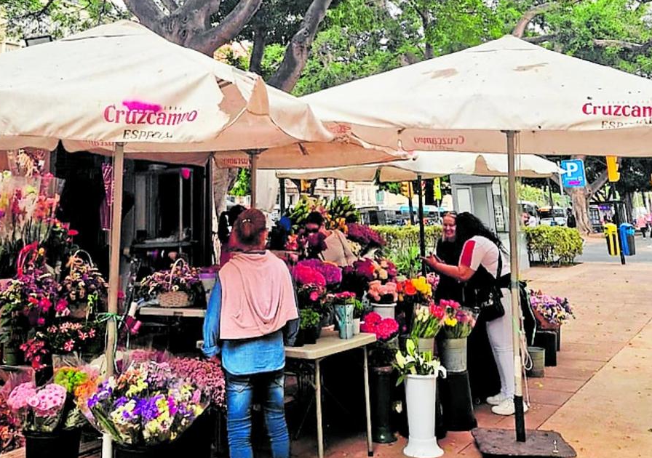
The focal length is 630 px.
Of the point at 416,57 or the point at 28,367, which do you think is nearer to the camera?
the point at 28,367

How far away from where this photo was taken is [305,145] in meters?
5.77

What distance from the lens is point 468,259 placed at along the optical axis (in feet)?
17.6

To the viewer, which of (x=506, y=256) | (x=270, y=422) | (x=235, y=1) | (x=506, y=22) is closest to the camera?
(x=270, y=422)

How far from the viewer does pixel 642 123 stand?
3.82 meters

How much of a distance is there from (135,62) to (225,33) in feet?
22.9

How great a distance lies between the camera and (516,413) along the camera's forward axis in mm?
4599

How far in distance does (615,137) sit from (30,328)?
4870 mm

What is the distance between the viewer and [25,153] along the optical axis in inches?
204

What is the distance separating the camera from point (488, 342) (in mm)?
5793

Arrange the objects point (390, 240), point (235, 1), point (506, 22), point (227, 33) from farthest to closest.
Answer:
1. point (390, 240)
2. point (506, 22)
3. point (235, 1)
4. point (227, 33)

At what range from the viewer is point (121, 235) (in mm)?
7169

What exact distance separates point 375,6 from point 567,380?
11.9 m

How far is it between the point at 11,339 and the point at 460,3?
1038 cm

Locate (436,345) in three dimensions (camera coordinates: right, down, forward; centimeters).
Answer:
(88, 93, 508)

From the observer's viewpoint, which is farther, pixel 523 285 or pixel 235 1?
pixel 235 1

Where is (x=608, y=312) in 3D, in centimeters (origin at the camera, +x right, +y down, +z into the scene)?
(513, 152, 1183)

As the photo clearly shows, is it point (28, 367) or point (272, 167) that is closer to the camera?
point (28, 367)

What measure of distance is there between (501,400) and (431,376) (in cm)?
150

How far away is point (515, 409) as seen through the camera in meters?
4.65

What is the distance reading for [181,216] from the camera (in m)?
8.19

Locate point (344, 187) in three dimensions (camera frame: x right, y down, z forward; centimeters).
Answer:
(126, -287, 4413)

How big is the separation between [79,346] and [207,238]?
458 centimetres
